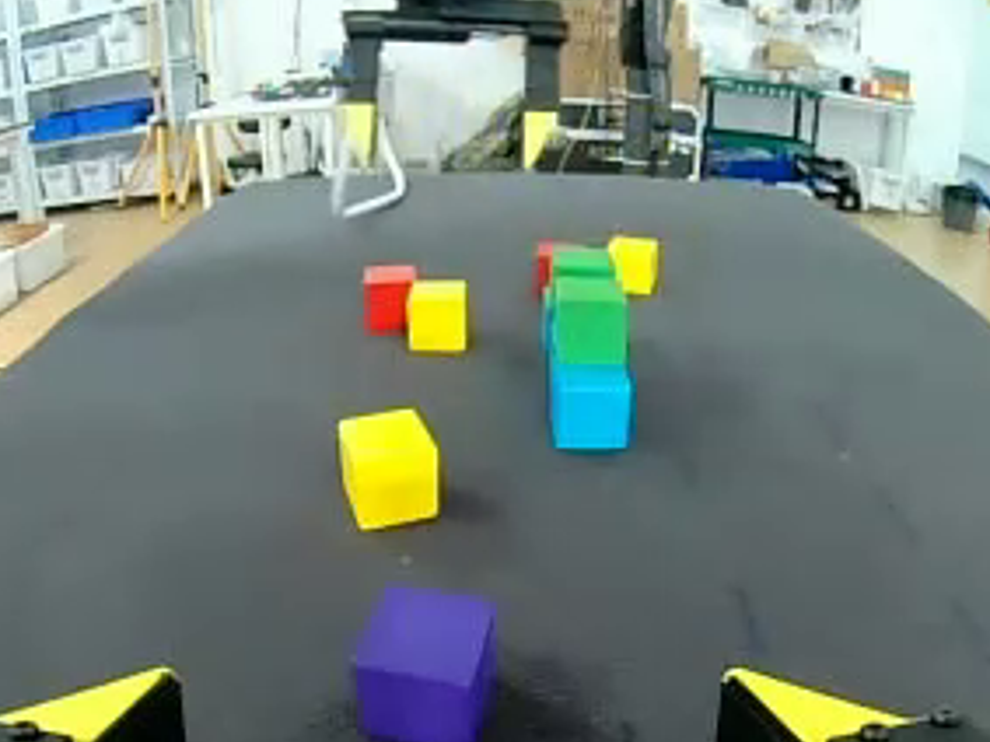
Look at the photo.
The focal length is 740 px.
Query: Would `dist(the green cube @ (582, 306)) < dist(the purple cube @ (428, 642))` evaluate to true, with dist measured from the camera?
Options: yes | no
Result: no
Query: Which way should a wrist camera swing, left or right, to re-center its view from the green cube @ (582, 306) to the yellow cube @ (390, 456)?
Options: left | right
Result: left
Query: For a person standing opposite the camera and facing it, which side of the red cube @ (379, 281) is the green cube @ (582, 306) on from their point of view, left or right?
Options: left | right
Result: left
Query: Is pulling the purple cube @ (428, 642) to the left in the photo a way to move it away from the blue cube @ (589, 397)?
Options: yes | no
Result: yes
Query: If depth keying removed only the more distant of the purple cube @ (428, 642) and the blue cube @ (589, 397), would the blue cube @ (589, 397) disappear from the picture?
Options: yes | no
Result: yes
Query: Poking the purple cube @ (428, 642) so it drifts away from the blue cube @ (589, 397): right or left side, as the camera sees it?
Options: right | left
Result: right
